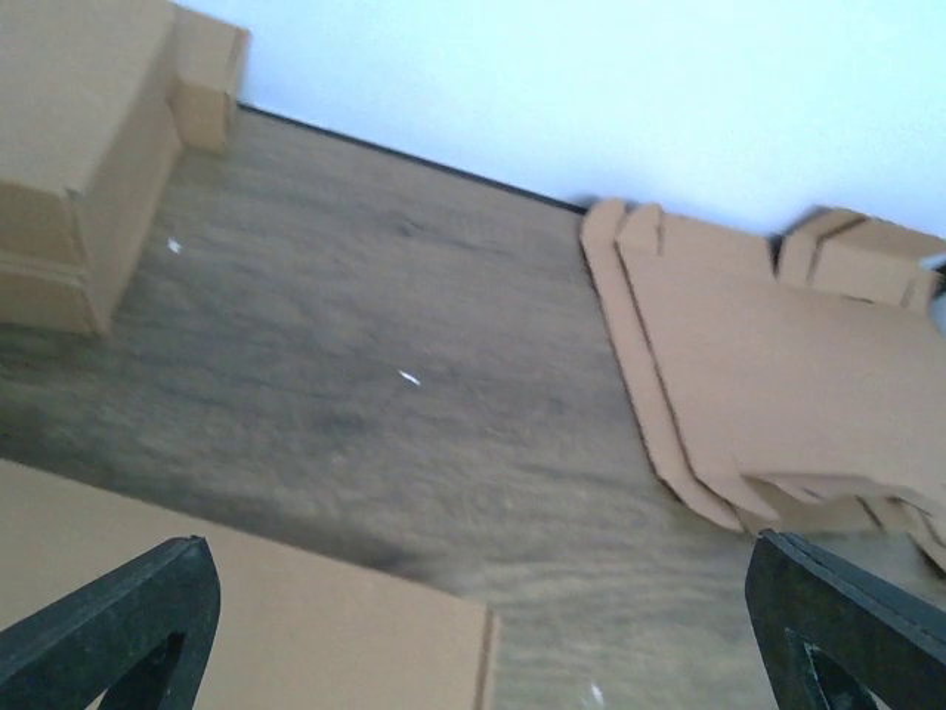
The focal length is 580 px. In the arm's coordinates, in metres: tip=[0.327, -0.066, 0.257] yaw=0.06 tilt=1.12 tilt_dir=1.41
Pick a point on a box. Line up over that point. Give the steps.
Box: at (317, 632)
Where the gripper would land: (299, 695)
Gap right in the image ≈ 0.003 m
Gap up in the image ≈ 0.024 m
Image right, in the arm's axes = (cos(yaw), sin(yaw)) = (cos(0.06), sin(0.06)) = (0.998, 0.060)
Image up, in the arm's axes = (-sin(yaw), cos(yaw)) = (-0.060, 0.998)
Move = gap right × image right + gap up × image up = 0.003 × (0.998, 0.060) + 0.024 × (-0.060, 0.998) = (0.002, 0.024) m
Target = tip + move = (0.327, -0.066) + (0.002, 0.024) = (0.329, -0.042) m
Distance to move = √(0.002² + 0.024²) = 0.024 m
Lined up to begin with (within 0.02 m)? 0.024 ≥ 0.02, so no
